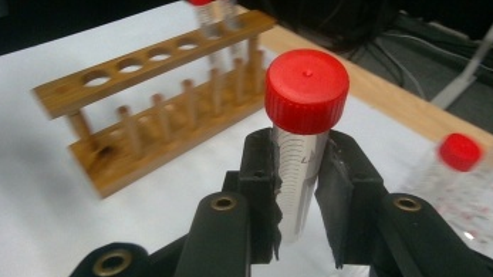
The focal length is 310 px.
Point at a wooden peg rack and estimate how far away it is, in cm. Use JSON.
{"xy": [120, 152], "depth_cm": 29.3}
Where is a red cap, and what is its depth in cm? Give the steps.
Location: (307, 77)
Edges: (307, 50), (307, 134)
Apparent size = 134 - 50 = 84 px
True size: about 1.8 cm
Distance = focal length * true size / apparent size = 310 * 1.8 / 84 = 6.6 cm
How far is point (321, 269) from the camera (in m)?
0.24
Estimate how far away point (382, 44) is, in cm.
174.7
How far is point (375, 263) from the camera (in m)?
0.08
